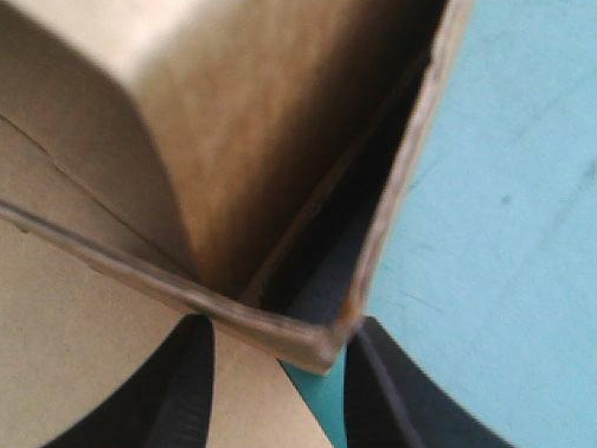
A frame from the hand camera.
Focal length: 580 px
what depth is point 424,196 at 249 mm.
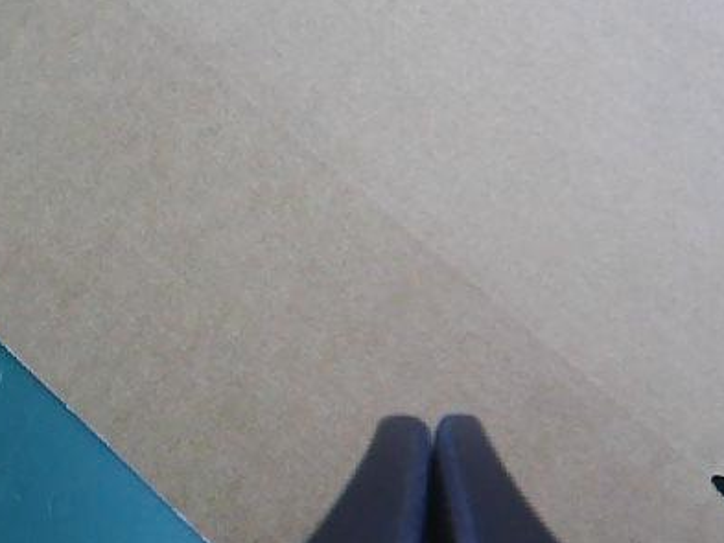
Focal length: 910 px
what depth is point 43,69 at 288 mm.
